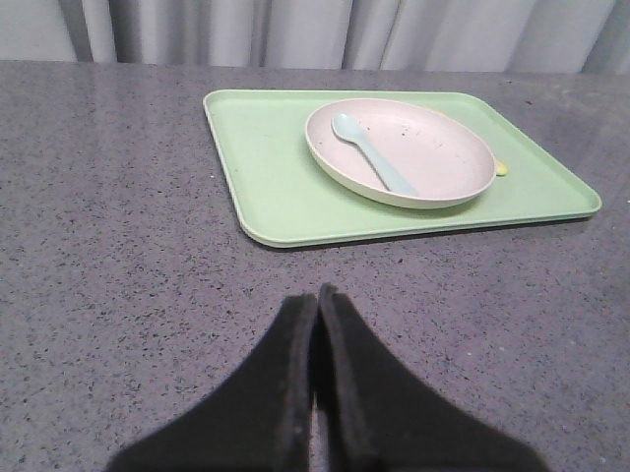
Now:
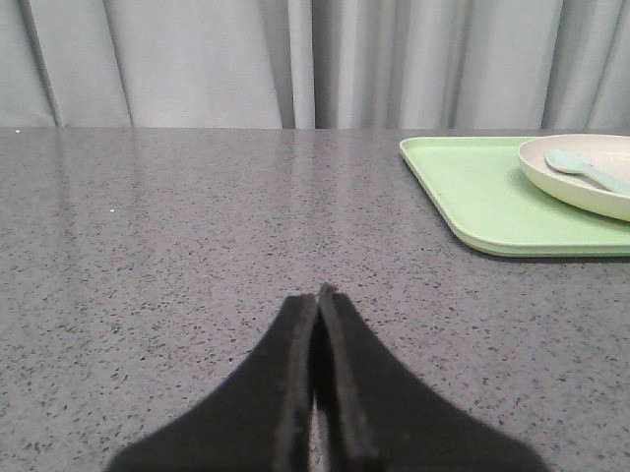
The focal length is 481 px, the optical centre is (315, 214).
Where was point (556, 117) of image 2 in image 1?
[355, 55]
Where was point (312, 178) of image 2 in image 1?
[110, 147]
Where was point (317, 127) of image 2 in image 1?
[119, 59]
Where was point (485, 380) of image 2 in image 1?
hidden
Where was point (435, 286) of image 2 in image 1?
[218, 288]
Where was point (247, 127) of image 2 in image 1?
[32, 58]
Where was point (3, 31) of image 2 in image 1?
out of view
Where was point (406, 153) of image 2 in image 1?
[209, 113]
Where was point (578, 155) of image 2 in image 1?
[360, 117]
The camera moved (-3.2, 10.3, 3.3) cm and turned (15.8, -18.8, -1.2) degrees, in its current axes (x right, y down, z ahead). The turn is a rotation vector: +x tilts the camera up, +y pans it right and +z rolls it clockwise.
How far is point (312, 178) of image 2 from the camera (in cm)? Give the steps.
In image 1: (110, 147)
Lens distortion: small
With the camera's turn undone = (110, 147) rotated by (-15.8, 18.8, 1.2) degrees = (280, 279)
Shift in y = 279 - 178 = 101 px
Pixels from centre = 279 - 214 = 65 px
Depth = (focal length × move down - pixels from centre × move ahead) / shift = (481 × 10.3 - 65 × 3.3) / 101 = (4954.3 - 214.5) / 101 = 4739.8 / 101 = 46.9 cm
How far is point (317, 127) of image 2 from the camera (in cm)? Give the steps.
In image 1: (119, 59)
Lens distortion: small
With the camera's turn undone = (119, 59) rotated by (-15.8, 18.8, 1.2) degrees = (294, 201)
Shift in y = 201 - 127 = 74 px
Pixels from centre = 201 - 214 = -13 px
Depth = (focal length × move down - pixels from centre × move ahead) / shift = (481 × 10.3 - (-13) × 3.3) / 74 = (4954.3 - (-42.9)) / 74 = 4997.2 / 74 = 67.5 cm
